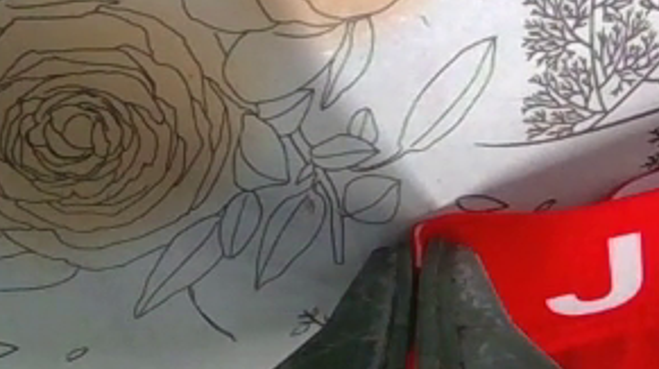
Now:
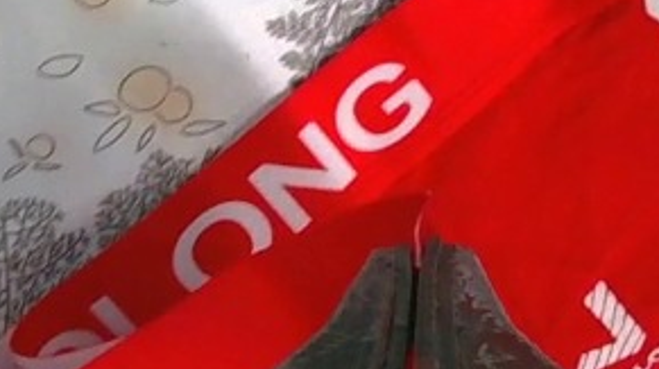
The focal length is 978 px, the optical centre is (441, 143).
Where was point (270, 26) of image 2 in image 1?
out of view
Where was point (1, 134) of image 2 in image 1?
out of view
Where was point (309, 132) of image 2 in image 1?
out of view
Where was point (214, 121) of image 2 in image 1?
out of view
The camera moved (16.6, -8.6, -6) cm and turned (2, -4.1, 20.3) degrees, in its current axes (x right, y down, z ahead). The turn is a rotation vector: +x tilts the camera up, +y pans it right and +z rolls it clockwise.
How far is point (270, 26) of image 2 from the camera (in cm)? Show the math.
In image 1: out of view, so can't triangulate
Estimated depth: about 21.7 cm
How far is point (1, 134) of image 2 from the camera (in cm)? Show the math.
In image 1: out of view, so can't triangulate
Estimated depth: about 20.0 cm
